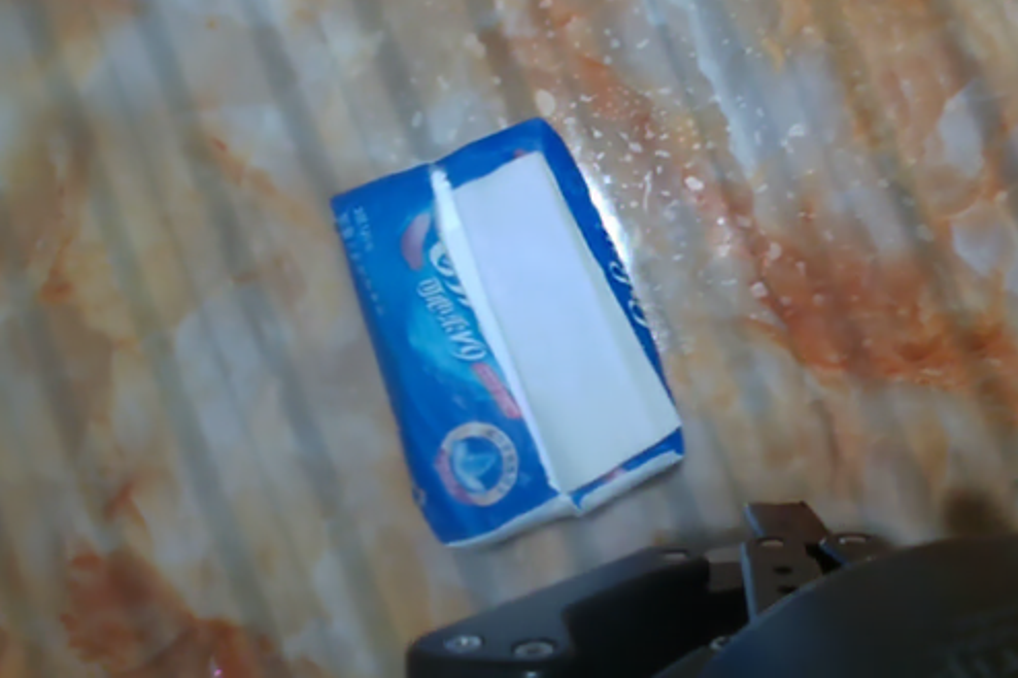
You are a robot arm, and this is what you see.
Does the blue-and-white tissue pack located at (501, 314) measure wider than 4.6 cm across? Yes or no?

Yes

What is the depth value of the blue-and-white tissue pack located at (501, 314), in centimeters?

The depth is 33.4 cm.

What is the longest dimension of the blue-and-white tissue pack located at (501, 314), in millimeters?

around 139 mm

